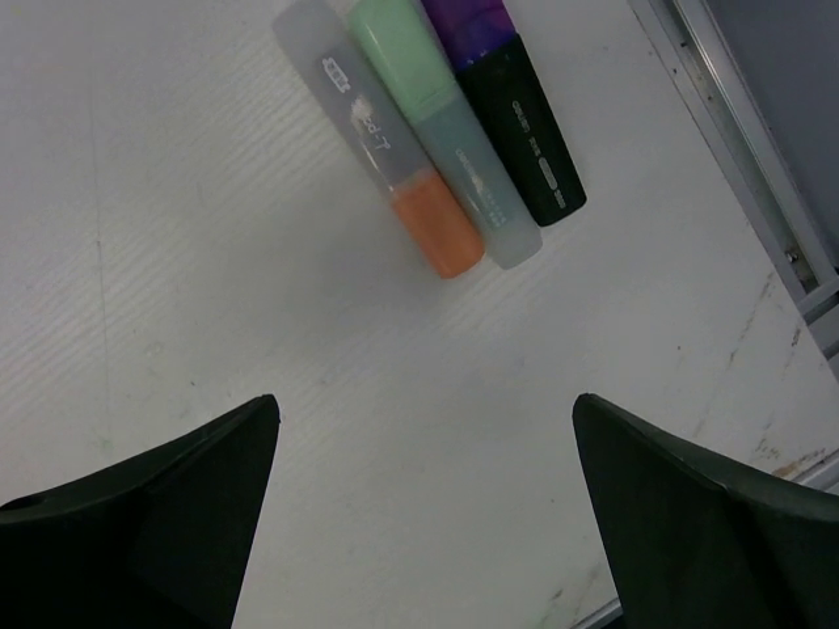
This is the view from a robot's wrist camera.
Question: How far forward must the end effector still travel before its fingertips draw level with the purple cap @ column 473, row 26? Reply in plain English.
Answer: Along the tool axis, the purple cap @ column 473, row 26 sits beyond the tool tip by 121 mm.

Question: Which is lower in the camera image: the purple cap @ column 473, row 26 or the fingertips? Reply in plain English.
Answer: The fingertips are lower in the camera image.

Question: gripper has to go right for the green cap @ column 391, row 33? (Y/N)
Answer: N

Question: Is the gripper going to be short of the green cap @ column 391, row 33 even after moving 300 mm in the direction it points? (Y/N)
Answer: N

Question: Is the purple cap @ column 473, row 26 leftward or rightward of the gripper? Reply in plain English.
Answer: With respect to the fingers, the purple cap @ column 473, row 26 is located on the right.

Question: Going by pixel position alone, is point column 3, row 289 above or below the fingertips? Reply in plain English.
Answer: In the photo, point column 3, row 289 is above the fingertips.

